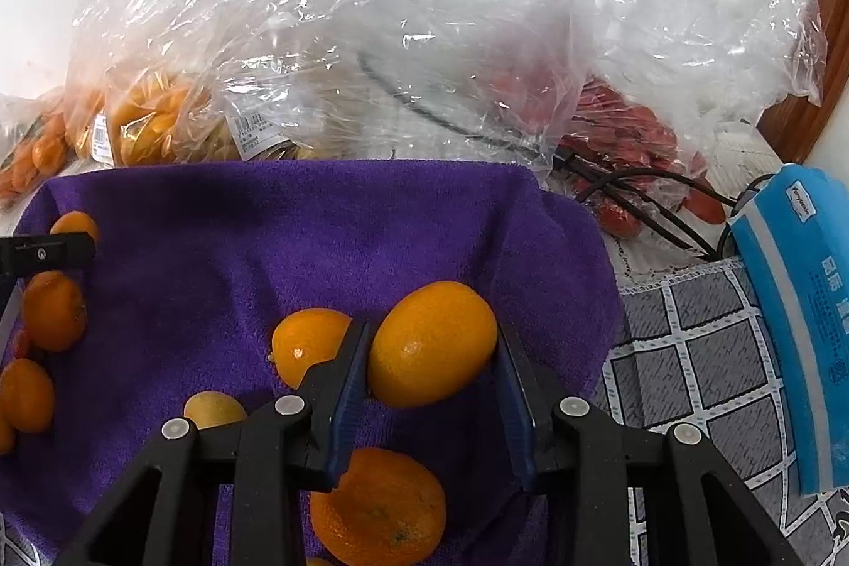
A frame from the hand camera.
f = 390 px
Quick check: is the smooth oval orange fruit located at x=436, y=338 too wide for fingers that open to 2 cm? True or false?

true

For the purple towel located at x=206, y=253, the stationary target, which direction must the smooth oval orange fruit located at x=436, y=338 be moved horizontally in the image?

left

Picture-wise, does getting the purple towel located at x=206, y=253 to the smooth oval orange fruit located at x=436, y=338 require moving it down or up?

down

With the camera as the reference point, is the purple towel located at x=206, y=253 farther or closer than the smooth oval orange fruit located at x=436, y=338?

farther

